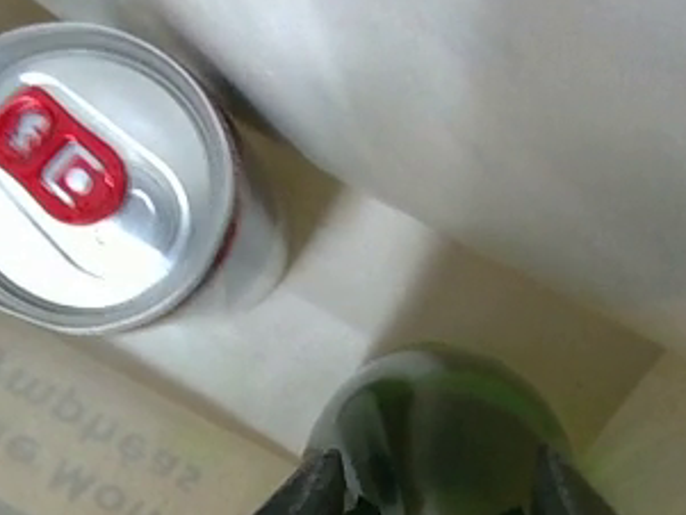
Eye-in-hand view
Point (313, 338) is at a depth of 29 centimeters.
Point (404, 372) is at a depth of 17 centimeters.
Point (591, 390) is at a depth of 28 centimeters.
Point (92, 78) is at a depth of 16 centimeters.
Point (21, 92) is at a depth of 16 centimeters.
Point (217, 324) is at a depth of 29 centimeters.
